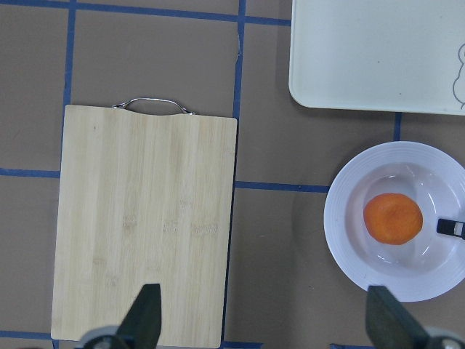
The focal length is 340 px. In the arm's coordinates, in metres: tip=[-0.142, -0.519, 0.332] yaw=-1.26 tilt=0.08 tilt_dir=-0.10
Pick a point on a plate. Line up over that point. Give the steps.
Plate: pixel (420, 269)
Going straight down, the gripper lands at: (235, 207)
Gap right in the image: about 0.277 m
Gap up in the image: about -0.098 m
Image right, in the arm's axes = (cos(yaw), sin(yaw)) = (cos(-1.26), sin(-1.26)) = (0.306, -0.952)
Image up, in the arm's axes = (-sin(yaw), cos(yaw)) = (0.952, 0.306)
Move = gap right * image right + gap up * image up = 0.277 * (0.306, -0.952) + (-0.098) * (0.952, 0.306) = (-0.009, -0.294) m
Target = tip + move = (-0.142, -0.519) + (-0.009, -0.294) = (-0.151, -0.813) m
Length of the move = sqrt((-0.009)^2 + (-0.294)^2) = 0.294 m
Lined up to begin with (within 0.02 m)? 0.294 >= 0.02, so no
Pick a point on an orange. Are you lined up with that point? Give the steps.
Orange: pixel (393, 217)
Going straight down, the gripper lands at: (235, 207)
Gap right in the image: about 0.214 m
Gap up in the image: about -0.012 m
Image right, in the arm's axes = (cos(yaw), sin(yaw)) = (cos(-1.26), sin(-1.26)) = (0.306, -0.952)
Image up, in the arm's axes = (-sin(yaw), cos(yaw)) = (0.952, 0.306)
Move = gap right * image right + gap up * image up = 0.214 * (0.306, -0.952) + (-0.012) * (0.952, 0.306) = (0.054, -0.207) m
Target = tip + move = (-0.142, -0.519) + (0.054, -0.207) = (-0.088, -0.726) m
Length of the move = sqrt(0.054^2 + (-0.207)^2) = 0.214 m
Lined up (within 0.02 m)? 0.214 >= 0.02, so no
